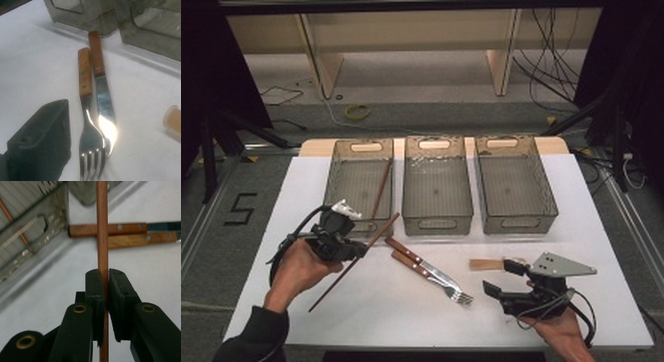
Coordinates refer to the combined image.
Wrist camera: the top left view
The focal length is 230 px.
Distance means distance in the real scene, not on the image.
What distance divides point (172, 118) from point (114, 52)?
147mm

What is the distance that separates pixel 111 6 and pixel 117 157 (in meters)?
0.218

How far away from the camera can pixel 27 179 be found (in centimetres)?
7.0

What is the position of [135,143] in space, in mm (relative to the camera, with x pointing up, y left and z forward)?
(-46, -39, 193)

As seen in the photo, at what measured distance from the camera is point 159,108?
8.40 inches

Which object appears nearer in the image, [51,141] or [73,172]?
[51,141]

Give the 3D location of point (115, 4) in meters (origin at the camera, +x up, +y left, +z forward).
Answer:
(0.104, -0.031, 0.280)

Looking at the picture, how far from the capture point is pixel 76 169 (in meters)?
0.192

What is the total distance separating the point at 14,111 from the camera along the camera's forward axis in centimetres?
27.4

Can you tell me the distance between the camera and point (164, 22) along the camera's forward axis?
0.774 feet

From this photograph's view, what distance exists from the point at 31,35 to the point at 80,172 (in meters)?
0.297

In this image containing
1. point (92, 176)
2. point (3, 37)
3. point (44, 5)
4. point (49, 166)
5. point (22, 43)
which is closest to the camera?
point (49, 166)

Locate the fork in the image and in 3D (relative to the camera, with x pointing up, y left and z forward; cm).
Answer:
(87, 131), at (-3.7, 0.2, 21.1)

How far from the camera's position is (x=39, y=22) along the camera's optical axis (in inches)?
17.67

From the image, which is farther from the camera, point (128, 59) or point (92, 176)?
point (128, 59)

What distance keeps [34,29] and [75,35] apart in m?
0.097

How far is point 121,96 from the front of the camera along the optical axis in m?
0.242

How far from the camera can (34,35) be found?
41.4 cm
